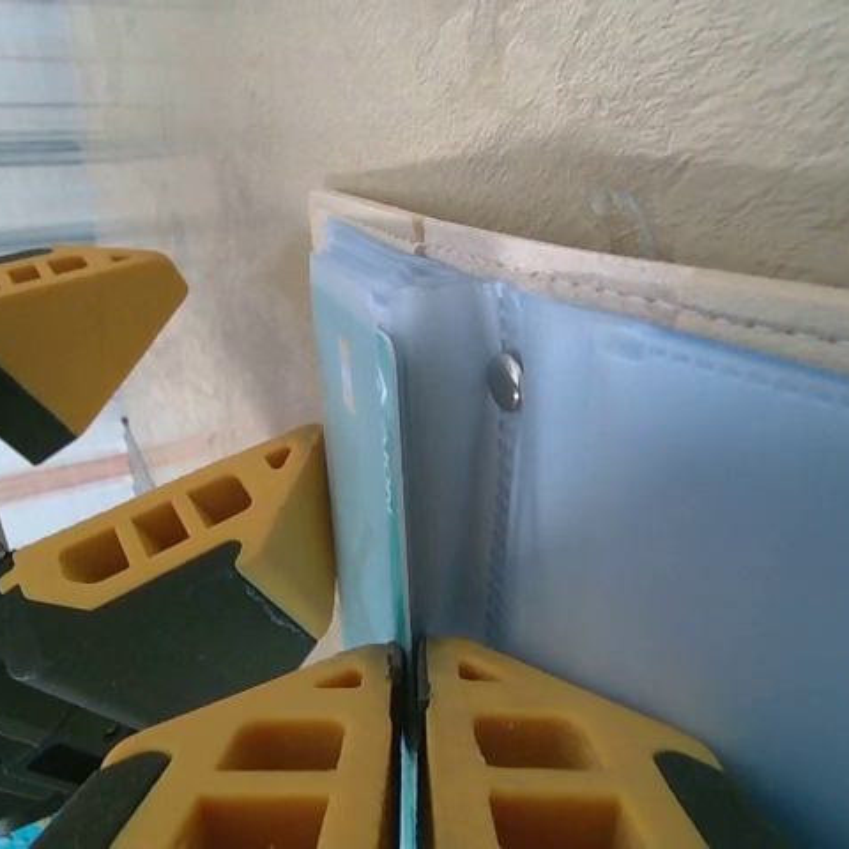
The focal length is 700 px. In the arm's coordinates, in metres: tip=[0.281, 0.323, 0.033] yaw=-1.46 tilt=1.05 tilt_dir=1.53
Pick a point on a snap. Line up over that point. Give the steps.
Snap: at (506, 381)
Where the gripper would land: (518, 631)
Offset right in the image ≈ -0.004 m
Offset up in the image ≈ 0.038 m
Image right, in the arm's axes = (cos(yaw), sin(yaw)) = (cos(-1.46), sin(-1.46)) = (0.111, -0.994)
Image up, in the arm's axes = (-sin(yaw), cos(yaw)) = (0.994, 0.111)
Move = offset right × image right + offset up × image up = -0.004 × (0.111, -0.994) + 0.038 × (0.994, 0.111) = (0.037, 0.008) m
Target = tip + move = (0.281, 0.323) + (0.037, 0.008) = (0.318, 0.331) m
Length of the move = √(0.037² + 0.008²) = 0.038 m
Lined up already (within 0.02 m)? 0.038 ≥ 0.02, so no
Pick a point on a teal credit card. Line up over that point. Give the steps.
Teal credit card: at (377, 478)
Where the gripper would land: (518, 631)
Offset right in the image ≈ -0.017 m
Offset up in the image ≈ 0.022 m
Image right, in the arm's axes = (cos(yaw), sin(yaw)) = (cos(-1.46), sin(-1.46)) = (0.111, -0.994)
Image up, in the arm's axes = (-sin(yaw), cos(yaw)) = (0.994, 0.111)
Move = offset right × image right + offset up × image up = -0.017 × (0.111, -0.994) + 0.022 × (0.994, 0.111) = (0.020, 0.019) m
Target = tip + move = (0.281, 0.323) + (0.020, 0.019) = (0.301, 0.342) m
Length of the move = √(0.020² + 0.019²) = 0.028 m
Lined up already (within 0.02 m)? 0.028 ≥ 0.02, so no
